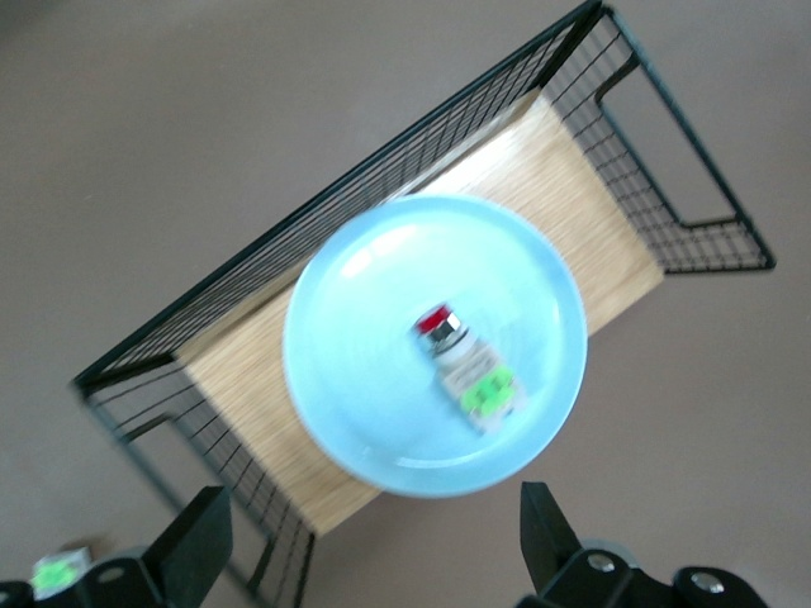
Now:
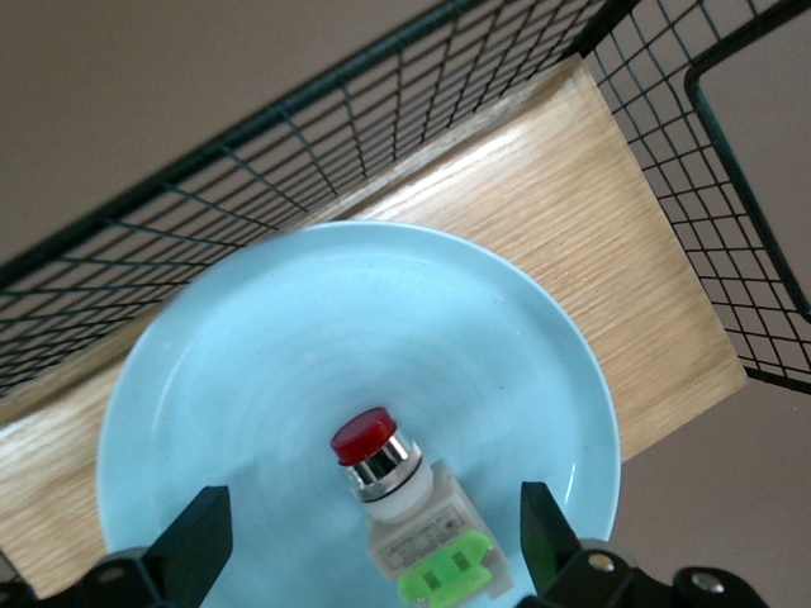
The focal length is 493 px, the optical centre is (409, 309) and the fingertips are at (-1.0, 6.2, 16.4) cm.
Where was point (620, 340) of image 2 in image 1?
[581, 256]
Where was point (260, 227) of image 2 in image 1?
[363, 204]
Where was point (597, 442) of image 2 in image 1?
[571, 317]
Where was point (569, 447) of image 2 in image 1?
[555, 324]
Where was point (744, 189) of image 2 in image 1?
[634, 154]
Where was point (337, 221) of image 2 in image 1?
[408, 196]
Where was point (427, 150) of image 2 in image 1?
[453, 152]
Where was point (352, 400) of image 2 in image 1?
[423, 304]
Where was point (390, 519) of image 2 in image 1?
[452, 362]
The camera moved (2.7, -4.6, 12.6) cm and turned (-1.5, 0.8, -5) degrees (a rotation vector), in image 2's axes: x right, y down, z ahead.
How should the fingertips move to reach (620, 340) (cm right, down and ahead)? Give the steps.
Same point in image 1: (581, 256)
Lens distortion: small
Without the rotation = (581, 256) rotated by (1.5, -0.8, 5) degrees = (578, 258)
Parallax in y = 258 − 340 = -82 px
Pixels from centre = 258 − 309 = -51 px
Depth = (focal length × move down − pixels from centre × move ahead) ÷ parallax = (493 × (-4.6) − (-51) × 12.6) ÷ (-82) = (-2267.8 − (-642.6)) ÷ (-82) = -1625.2 ÷ (-82) = 19.8 cm
Right of the camera = (x − centre x) × depth ÷ focal length = (620 − 409) × 19.8 ÷ 493 = 8.5 cm
Down from the camera = (y − centre y) × depth ÷ focal length = (340 − 309) × 19.8 ÷ 493 = 1.2 cm
From the fingertips = (right, down, depth) − fingertips = (8.5, 1.2, 19.8) − (-1.0, 6.2, 16.4) = (9.5, -5.0, 3.4) cm
Is that point where the fingertips would close? no
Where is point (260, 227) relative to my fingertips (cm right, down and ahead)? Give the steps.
Same point in image 1: (363, 204)
Lens distortion: small
Without the rotation = (363, 204) rotated by (1.5, -0.8, 5) degrees = (366, 186)
Parallax in x = 366 − 260 = 106 px
Pixels from centre = 366 − 409 = -43 px
Depth = (focal length × move right − pixels from centre × move ahead) ÷ parallax = (493 × 2.7 − (-43) × 12.6) ÷ 106 = (1331.1 − (-541.8)) ÷ 106 = 1872.9 ÷ 106 = 17.7 cm
Right of the camera = (x − centre x) × depth ÷ focal length = (260 − 409) × 17.7 ÷ 493 = -5.3 cm
Down from the camera = (y − centre y) × depth ÷ focal length = (227 − 309) × 17.7 ÷ 493 = -2.9 cm
From the fingertips = (right, down, depth) − fingertips = (-5.3, -2.9, 17.7) − (-1.0, 6.2, 16.4) = (-4.3, -9.1, 1.3) cm
Is that point where the fingertips would close? no
